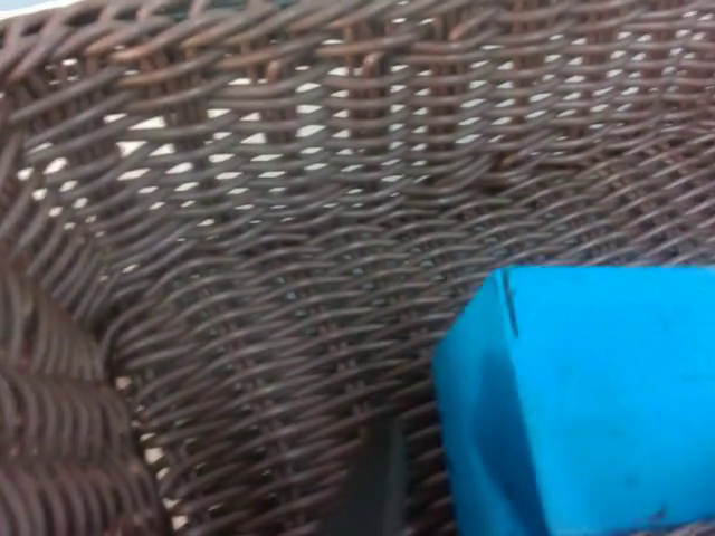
Need the farther of pixel (16,164) and pixel (359,344) from the camera.
Answer: pixel (359,344)
What's the distance from my viewpoint to the blue cube at (582,403), in mm? Leave out the unit.
Answer: 120
What's the camera depth reading for pixel (431,480), in mm? Leave out the unit.
Answer: 164
What is the direct line distance between pixel (359,344) and the blue cube at (582,403), in mm? Leave out the unit.
Answer: 68
Depth to pixel (232,444), please. Use mm. Leave out the unit.
Answer: 160
Distance of pixel (273,58) from the lens, in mm? Leave out the unit.
Answer: 150
farther from camera: pixel (474,133) than pixel (143,121)? Write 1 for yes and 0 for no.
Answer: 1
In the actual world, pixel (474,133) is how far from pixel (431,480), in mm? Leave out the unit.
Answer: 94
